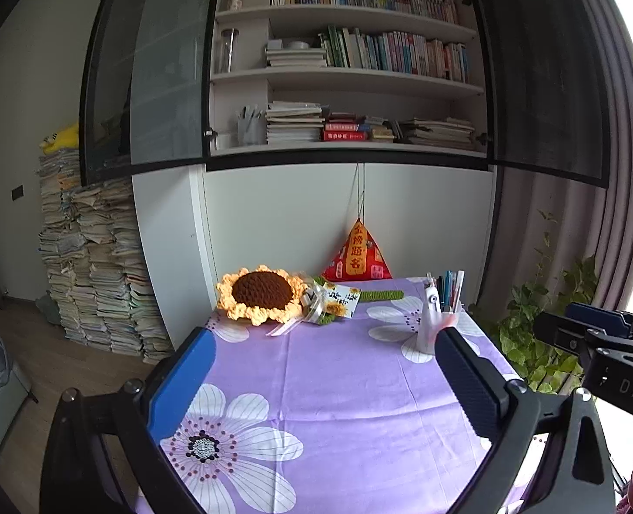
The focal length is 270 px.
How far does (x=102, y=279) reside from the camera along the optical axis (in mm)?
932

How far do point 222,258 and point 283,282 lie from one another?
398 mm

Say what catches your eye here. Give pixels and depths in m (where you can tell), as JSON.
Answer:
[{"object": "crocheted sunflower", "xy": [262, 294], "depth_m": 0.541}, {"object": "translucent white pen cup", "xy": [434, 330]}, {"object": "purple flowered tablecloth", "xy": [349, 404], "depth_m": 0.349}, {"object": "red triangular pouch", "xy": [356, 252], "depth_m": 0.778}]

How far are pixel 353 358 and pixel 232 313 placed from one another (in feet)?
0.812

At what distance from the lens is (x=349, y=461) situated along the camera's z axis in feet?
0.851

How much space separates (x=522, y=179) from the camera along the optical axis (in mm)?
746

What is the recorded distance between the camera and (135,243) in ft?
2.846

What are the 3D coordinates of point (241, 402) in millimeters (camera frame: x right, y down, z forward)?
(-116, 221, 351)

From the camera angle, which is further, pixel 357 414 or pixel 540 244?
pixel 540 244

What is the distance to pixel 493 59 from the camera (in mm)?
642

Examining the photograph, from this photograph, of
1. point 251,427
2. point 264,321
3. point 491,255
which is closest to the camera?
point 251,427

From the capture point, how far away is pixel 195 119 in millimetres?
697

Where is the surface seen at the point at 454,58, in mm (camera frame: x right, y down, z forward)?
(569, -837, 773)

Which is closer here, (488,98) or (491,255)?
(488,98)

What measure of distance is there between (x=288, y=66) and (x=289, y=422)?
3.116 ft

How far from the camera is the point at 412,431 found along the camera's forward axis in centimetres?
29.0

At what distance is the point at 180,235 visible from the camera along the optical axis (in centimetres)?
78.9

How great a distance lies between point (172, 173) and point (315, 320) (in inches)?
24.40
